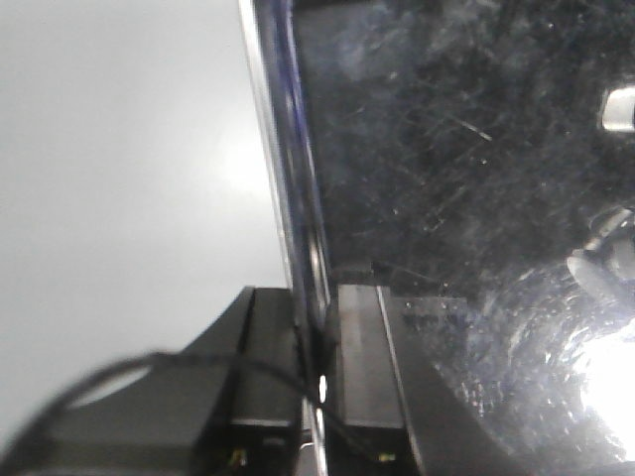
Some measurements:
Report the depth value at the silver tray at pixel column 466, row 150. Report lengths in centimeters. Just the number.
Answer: 17.0
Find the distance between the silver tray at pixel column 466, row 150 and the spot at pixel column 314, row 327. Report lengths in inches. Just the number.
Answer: 3.7
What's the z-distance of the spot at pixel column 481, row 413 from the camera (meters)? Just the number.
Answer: 0.170
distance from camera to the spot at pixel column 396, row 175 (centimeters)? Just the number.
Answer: 16.6
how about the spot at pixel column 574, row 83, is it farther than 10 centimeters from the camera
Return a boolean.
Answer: True
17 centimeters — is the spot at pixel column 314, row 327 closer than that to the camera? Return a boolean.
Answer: True
